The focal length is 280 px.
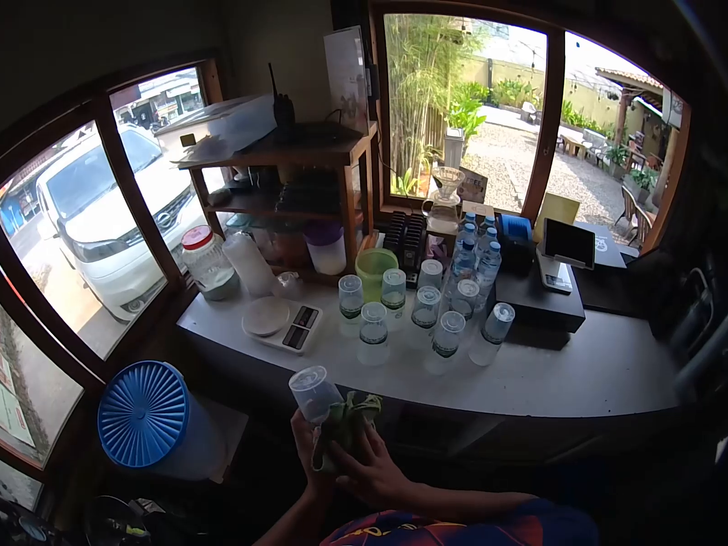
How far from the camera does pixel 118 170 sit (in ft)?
1.727

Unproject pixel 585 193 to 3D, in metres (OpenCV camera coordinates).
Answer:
(4.356, -1.467, 4.011)

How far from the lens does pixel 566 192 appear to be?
13.200 feet

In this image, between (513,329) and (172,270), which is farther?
(172,270)

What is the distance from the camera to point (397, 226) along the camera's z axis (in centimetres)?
99.0

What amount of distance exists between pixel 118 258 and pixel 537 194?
2765mm

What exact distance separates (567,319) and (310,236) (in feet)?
2.748

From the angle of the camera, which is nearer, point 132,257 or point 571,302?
point 571,302

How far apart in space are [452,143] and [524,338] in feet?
12.708

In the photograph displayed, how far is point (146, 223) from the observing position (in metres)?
0.683

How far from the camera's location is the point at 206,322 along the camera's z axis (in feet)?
2.646

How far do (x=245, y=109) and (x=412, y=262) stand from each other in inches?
30.52

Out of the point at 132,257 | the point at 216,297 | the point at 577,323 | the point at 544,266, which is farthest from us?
the point at 132,257

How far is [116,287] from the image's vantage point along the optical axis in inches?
64.66

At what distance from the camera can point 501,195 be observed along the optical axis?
3.758m

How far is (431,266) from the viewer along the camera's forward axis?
72.5cm

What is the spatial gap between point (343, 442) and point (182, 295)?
850 millimetres

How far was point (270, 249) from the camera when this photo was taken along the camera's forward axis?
0.975 meters

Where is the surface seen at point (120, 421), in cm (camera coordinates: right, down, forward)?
(-64.3, 41.8, 45.7)

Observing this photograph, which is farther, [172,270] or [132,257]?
[132,257]

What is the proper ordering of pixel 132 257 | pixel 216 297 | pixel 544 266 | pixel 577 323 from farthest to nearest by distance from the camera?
pixel 132 257 > pixel 216 297 > pixel 544 266 > pixel 577 323

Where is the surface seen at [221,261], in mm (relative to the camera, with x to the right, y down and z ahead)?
(-479, -38, 855)

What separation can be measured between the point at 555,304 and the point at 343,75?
90.0 centimetres
